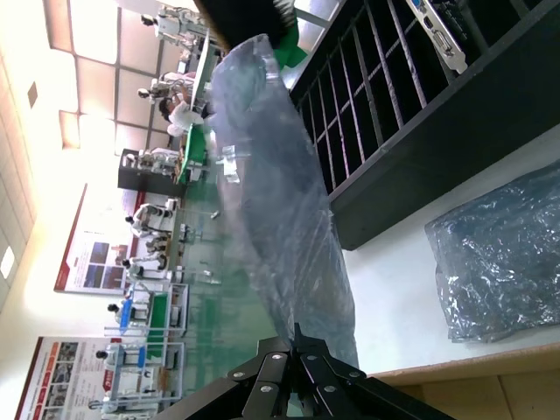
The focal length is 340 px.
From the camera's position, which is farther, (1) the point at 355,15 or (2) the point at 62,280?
(2) the point at 62,280

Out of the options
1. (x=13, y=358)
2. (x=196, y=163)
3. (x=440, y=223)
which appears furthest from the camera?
(x=13, y=358)

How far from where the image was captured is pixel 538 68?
0.32 metres

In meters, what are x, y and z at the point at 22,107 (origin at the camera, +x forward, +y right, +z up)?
(5.782, -4.349, 1.723)

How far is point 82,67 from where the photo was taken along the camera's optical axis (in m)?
6.53

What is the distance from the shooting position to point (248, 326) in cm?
342.6

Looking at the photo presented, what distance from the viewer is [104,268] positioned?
22.835 feet

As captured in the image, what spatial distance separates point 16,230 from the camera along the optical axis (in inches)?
244.15

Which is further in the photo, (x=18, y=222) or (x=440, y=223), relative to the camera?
(x=18, y=222)

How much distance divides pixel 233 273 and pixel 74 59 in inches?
211.13

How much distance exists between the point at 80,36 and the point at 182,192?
343.9cm

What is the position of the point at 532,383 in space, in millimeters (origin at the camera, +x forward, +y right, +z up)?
(353, 265, -182)

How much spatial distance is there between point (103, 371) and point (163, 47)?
19.869ft

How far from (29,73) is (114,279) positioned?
4.04 metres

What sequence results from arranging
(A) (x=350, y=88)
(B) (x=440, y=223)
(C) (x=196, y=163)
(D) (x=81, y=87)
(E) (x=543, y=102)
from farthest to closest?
(D) (x=81, y=87), (C) (x=196, y=163), (A) (x=350, y=88), (B) (x=440, y=223), (E) (x=543, y=102)

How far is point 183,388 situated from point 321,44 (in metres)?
6.18

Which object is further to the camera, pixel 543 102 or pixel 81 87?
pixel 81 87

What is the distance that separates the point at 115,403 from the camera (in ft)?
18.16

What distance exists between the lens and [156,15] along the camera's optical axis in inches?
213.90

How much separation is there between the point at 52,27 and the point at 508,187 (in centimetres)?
765.8

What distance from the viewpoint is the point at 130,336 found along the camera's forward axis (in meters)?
6.00

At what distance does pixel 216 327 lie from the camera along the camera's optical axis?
442.8cm

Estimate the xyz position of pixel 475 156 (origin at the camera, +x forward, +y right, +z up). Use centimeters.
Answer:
(42.3, 24.6, 6.5)
